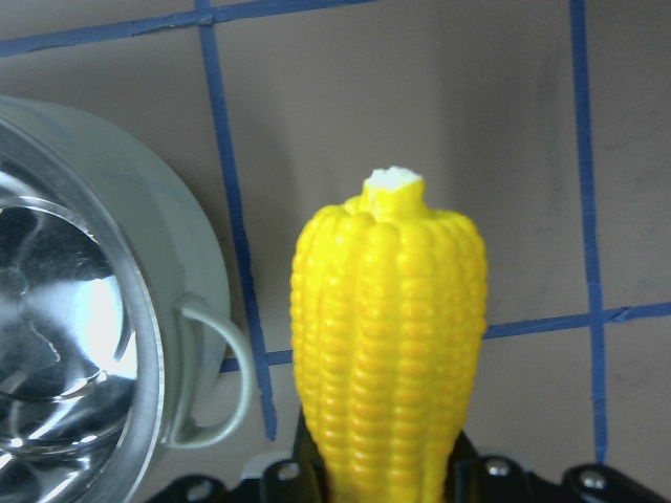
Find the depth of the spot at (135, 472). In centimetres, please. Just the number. 22.4
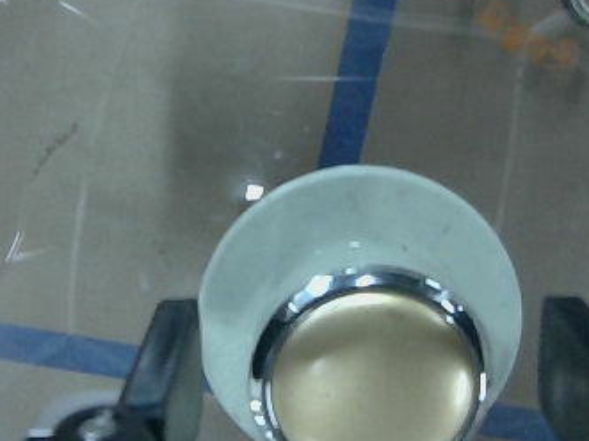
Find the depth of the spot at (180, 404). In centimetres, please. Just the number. 13.9
